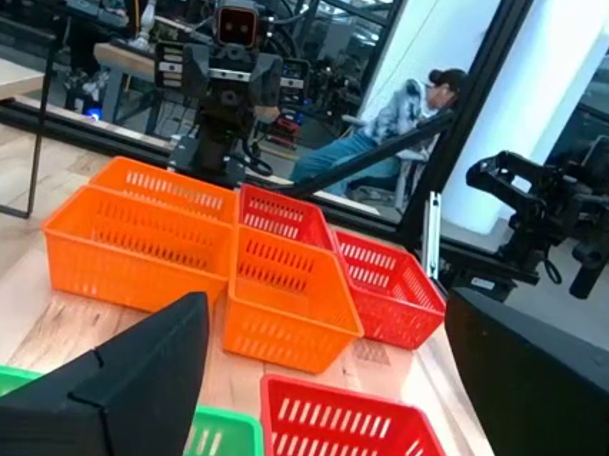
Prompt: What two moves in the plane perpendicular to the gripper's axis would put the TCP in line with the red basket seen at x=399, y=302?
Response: 10.5 centimeters to the right / 17.2 centimeters down.

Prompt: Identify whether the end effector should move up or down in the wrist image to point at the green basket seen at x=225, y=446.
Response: Down.

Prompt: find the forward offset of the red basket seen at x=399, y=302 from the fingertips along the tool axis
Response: Around 31.9 centimeters.

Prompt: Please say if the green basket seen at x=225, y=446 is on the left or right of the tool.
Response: Left.

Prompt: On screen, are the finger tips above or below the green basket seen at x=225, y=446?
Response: Above.

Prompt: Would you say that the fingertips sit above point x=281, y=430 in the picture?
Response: Yes.

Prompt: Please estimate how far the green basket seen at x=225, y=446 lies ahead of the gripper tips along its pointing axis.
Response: Around 9.1 centimeters.

